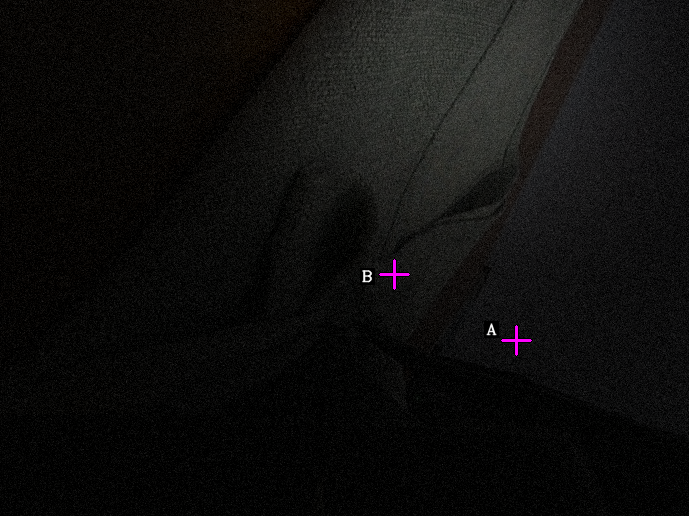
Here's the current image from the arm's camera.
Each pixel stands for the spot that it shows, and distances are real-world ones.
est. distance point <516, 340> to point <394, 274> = 26.1 in.
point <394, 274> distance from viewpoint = 7.6 in.
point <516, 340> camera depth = 30.6 in.
